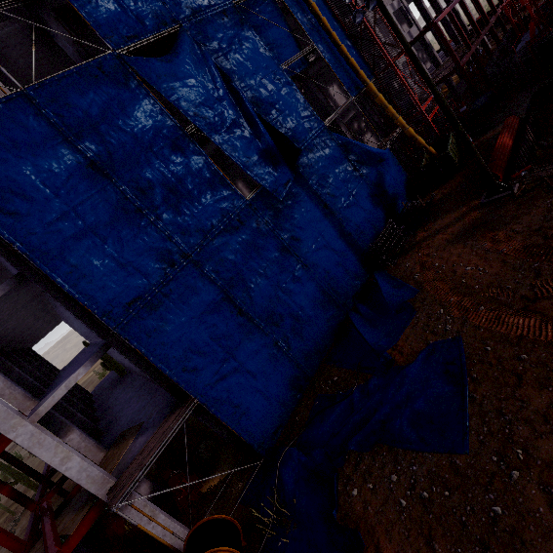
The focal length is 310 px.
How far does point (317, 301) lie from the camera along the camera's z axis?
1588 cm

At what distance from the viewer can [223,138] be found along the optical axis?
14.4 metres

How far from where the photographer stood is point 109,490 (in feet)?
36.8

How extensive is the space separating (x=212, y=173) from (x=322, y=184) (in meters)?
6.59

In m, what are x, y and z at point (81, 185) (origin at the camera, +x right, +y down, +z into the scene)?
(-7.03, -3.27, 11.11)

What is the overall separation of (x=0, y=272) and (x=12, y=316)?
9.30 meters

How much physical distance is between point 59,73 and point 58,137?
264cm

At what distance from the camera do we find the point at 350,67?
817 inches

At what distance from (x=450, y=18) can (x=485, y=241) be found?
25.8 metres

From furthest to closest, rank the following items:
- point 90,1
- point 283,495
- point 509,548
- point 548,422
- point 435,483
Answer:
point 90,1 → point 283,495 → point 435,483 → point 548,422 → point 509,548

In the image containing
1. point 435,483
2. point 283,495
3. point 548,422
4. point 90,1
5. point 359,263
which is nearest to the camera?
point 548,422

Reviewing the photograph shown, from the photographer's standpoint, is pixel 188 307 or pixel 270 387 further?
pixel 270 387

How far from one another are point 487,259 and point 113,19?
18349 millimetres

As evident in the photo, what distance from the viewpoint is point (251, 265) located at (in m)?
14.2

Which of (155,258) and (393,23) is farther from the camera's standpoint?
(393,23)

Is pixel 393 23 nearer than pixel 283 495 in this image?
No

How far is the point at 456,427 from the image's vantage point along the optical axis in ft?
28.3

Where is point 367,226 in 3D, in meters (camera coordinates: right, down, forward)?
(5.50, -3.03, 19.00)

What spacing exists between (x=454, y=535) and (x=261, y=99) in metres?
18.4

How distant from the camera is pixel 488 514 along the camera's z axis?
6882 mm

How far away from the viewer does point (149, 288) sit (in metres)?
11.7

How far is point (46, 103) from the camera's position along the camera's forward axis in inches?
432

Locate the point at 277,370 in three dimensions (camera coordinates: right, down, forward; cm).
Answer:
(3, 417, 1396)
